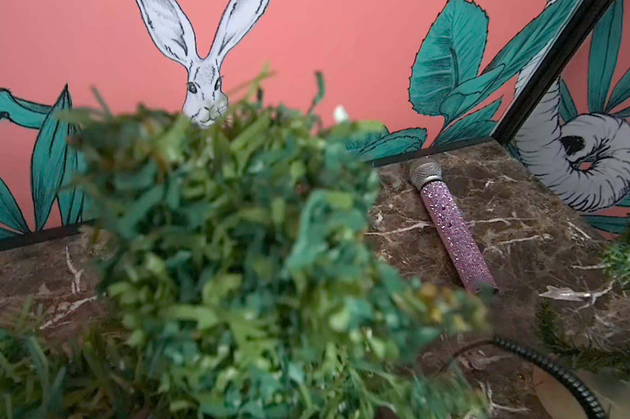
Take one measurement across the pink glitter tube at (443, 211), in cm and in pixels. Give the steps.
Physical span ≈ 21.6 cm
Edges: (420, 163), (481, 289)
Span in the image = √((481 - 420)² + (289 - 163)²) = 140 px
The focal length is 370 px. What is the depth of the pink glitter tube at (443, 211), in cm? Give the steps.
Depth = focal length × physical span / span in the image = 370 × 21.6 / 140 = 57.1 cm
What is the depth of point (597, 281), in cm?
56.3
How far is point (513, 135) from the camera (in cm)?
80.1
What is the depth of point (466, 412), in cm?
41.8
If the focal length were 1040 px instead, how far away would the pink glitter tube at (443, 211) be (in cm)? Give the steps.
Depth = focal length × physical span / span in the image = 1040 × 21.6 / 140 = 160.5 cm
